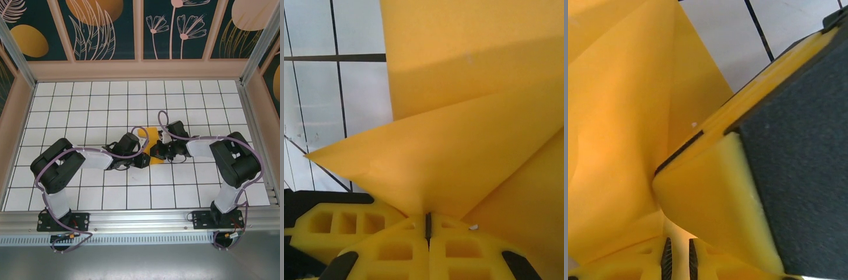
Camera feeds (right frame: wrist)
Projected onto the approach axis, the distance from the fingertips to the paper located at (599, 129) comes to 0.015 m.
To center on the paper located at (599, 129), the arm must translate left.
